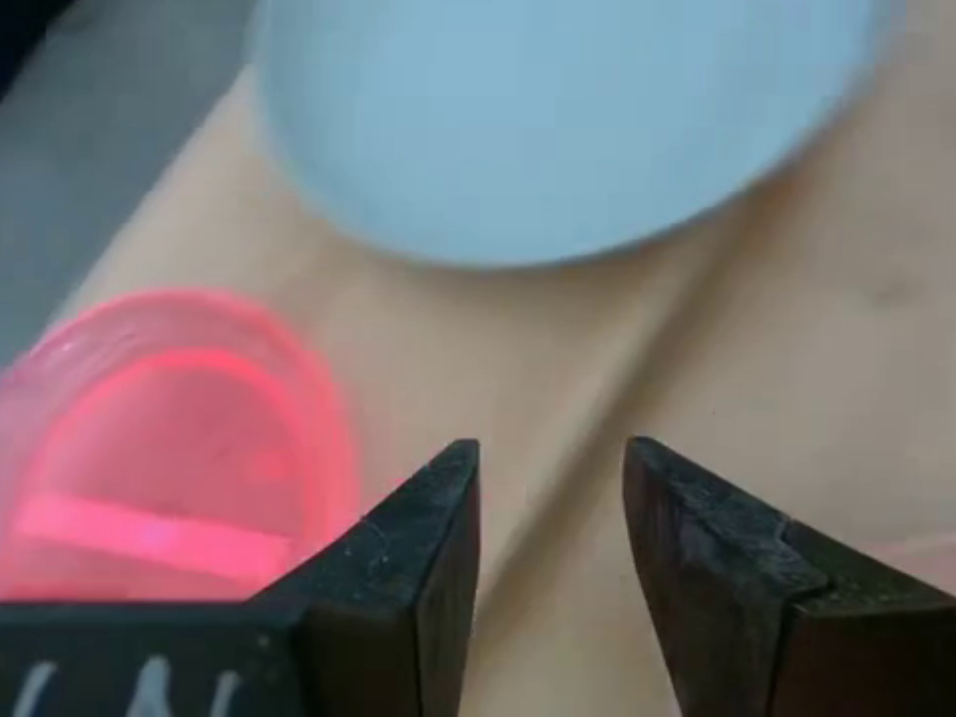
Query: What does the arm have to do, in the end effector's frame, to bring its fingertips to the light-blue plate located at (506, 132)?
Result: left by 0.3 inches, up by 2.2 inches, forward by 4.2 inches
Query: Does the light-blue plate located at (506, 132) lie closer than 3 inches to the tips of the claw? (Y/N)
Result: N
